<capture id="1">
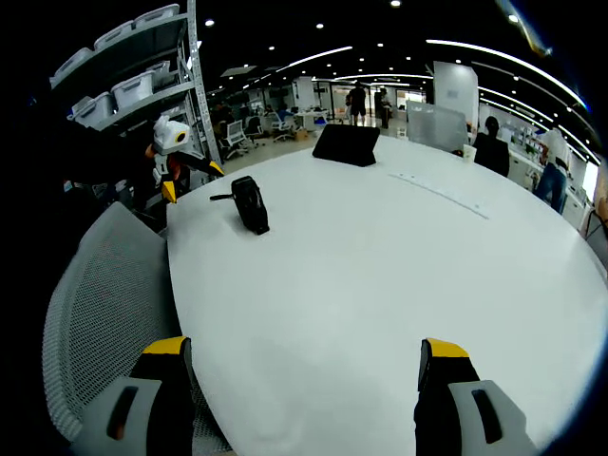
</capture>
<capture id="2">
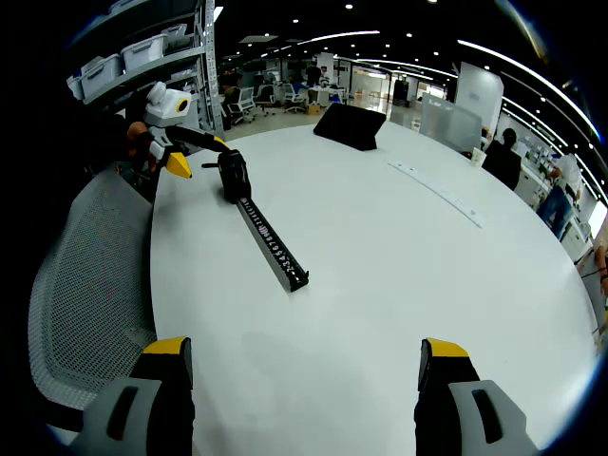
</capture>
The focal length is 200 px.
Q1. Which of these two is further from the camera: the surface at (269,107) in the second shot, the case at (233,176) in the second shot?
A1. the surface at (269,107) in the second shot

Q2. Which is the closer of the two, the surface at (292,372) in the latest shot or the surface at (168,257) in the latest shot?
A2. the surface at (292,372) in the latest shot

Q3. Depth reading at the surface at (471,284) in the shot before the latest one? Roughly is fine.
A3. approx. 197 millimeters

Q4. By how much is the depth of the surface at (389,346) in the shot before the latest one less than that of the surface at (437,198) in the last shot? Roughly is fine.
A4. 186 millimeters

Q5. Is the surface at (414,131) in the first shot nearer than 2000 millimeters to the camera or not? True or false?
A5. true

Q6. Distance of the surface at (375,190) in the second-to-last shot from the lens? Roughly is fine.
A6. approx. 401 millimeters

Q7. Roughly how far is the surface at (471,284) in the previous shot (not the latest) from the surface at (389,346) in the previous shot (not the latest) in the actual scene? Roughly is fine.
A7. approx. 148 millimeters

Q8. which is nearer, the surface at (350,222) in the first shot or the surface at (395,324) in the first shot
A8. the surface at (395,324) in the first shot

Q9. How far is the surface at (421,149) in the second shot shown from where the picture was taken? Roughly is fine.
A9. approx. 542 millimeters

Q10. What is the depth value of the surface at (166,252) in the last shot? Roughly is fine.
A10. approx. 265 millimeters

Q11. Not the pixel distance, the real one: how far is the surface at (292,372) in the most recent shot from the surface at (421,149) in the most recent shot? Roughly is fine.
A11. approx. 697 millimeters

